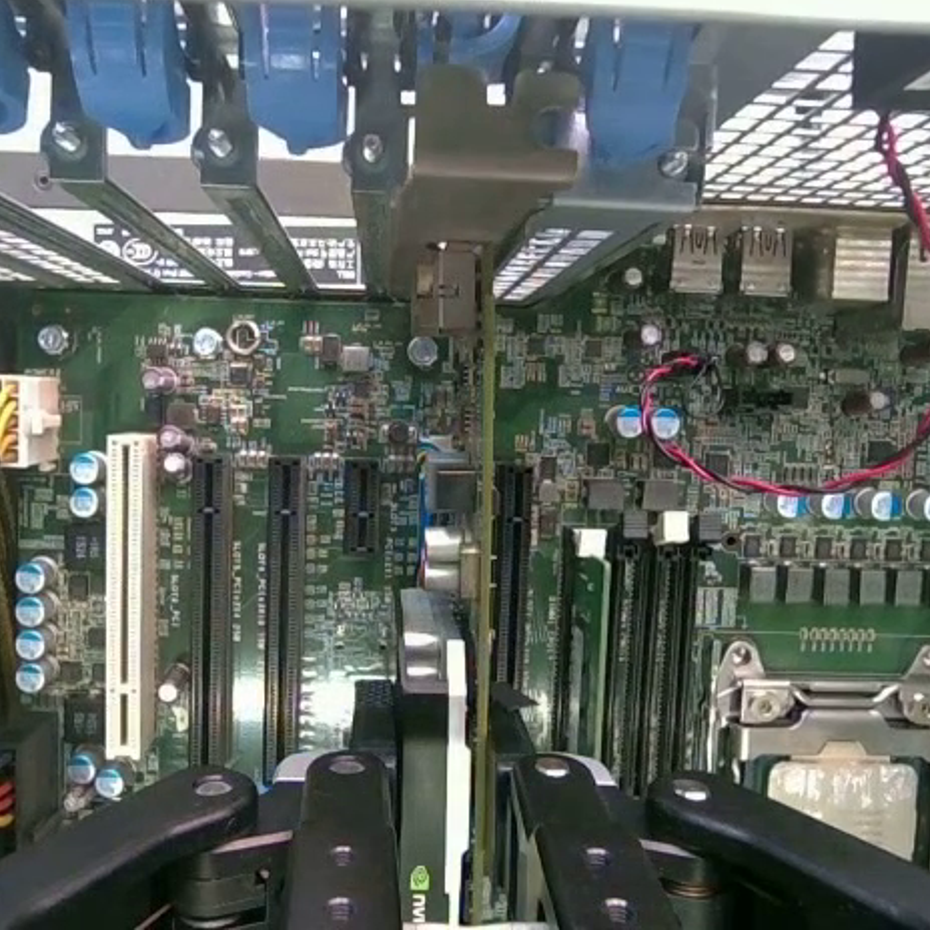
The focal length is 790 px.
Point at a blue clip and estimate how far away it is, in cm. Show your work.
Pixel: (131, 59)
Edges: (75, 79), (182, 60)
Span in the image = √((182 − 75)² + (79 − 60)²) = 109 px
True span ≈ 1.3 cm
Distance from the camera = focal length × true span ÷ span in the image = 790 × 1.3 ÷ 109 = 9.4 cm
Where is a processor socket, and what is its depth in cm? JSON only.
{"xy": [832, 752], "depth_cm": 22.0}
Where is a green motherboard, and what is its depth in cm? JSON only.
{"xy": [323, 429], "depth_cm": 21.7}
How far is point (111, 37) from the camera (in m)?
0.089
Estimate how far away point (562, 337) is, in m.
0.216
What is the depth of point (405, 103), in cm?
10.2
